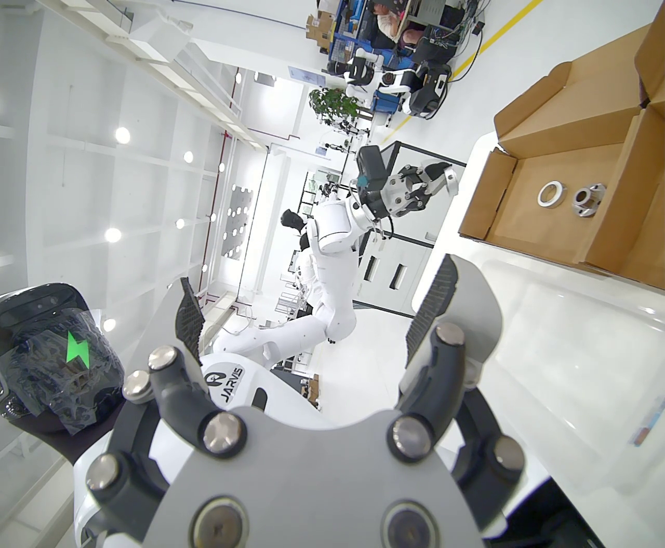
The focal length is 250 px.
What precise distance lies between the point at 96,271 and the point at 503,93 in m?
5.006

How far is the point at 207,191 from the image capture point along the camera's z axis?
5704 millimetres

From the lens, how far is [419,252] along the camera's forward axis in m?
1.151

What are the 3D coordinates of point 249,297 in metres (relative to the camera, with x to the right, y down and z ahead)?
(-1.885, 0.747, 6.677)

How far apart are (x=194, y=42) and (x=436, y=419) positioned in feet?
16.659

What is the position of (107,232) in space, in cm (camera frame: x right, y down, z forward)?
(-295.2, -51.9, 340.1)

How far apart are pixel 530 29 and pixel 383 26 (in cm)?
275.5

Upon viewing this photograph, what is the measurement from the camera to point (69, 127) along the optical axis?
259.4 centimetres

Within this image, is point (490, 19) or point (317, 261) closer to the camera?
point (317, 261)

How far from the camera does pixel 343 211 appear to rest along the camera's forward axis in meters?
0.531

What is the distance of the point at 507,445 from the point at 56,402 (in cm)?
48.4

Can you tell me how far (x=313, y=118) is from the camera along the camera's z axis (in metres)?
5.710

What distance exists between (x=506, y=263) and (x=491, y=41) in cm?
295.6

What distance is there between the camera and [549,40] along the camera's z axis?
1.372 m

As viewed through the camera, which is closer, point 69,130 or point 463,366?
point 463,366

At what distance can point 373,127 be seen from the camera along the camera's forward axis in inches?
177.75

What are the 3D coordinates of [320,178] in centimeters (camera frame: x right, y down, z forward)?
(1.0, -222.5, 605.2)

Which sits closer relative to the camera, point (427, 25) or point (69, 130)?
point (69, 130)

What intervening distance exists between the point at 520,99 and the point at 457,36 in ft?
12.111

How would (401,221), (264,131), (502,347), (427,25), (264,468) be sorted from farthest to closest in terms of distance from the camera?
(264,131) > (427,25) > (401,221) > (502,347) > (264,468)

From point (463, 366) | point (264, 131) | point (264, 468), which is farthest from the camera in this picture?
point (264, 131)

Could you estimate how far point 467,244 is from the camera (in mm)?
680

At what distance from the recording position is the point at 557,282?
0.396m
